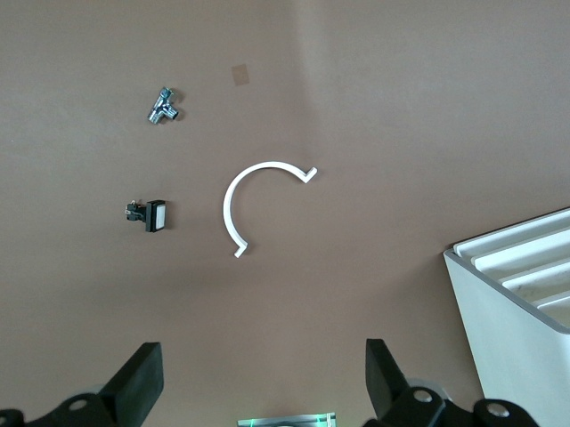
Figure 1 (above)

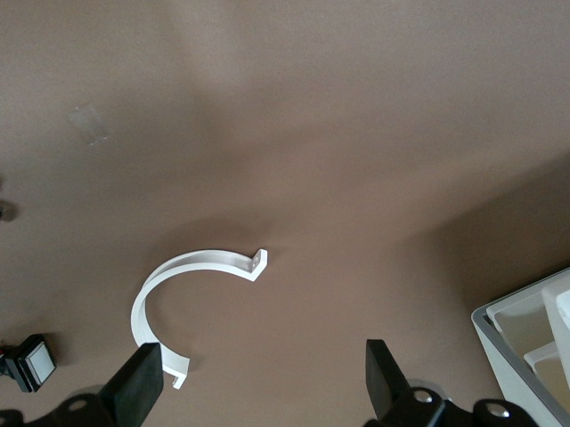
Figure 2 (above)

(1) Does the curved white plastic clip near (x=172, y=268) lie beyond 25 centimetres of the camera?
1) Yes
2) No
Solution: 1
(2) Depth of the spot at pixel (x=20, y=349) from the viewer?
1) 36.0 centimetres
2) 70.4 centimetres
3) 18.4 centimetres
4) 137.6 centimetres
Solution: 1
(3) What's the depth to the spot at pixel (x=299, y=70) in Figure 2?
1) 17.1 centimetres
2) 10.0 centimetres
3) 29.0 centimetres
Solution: 3
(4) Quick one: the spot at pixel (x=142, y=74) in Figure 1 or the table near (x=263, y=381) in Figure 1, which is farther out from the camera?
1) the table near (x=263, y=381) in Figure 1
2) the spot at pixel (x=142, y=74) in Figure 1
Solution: 1
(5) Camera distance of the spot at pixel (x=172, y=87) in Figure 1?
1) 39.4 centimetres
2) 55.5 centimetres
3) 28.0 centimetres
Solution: 2
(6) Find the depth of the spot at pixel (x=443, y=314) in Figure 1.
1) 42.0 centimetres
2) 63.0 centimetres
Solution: 2
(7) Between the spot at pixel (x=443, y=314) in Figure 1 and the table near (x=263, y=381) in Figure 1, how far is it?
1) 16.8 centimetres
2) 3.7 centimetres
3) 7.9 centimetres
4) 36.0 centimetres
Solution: 4
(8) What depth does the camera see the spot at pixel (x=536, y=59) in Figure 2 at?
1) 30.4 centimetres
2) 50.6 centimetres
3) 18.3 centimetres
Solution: 1
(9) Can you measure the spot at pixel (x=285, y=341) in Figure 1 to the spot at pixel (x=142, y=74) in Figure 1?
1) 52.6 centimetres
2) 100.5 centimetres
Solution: 1
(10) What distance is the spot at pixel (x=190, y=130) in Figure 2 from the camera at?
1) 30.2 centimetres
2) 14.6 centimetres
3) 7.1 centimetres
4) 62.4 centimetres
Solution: 1
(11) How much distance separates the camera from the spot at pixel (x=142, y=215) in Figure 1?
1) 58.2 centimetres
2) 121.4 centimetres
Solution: 1
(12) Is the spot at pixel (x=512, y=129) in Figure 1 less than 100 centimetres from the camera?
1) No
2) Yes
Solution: 2
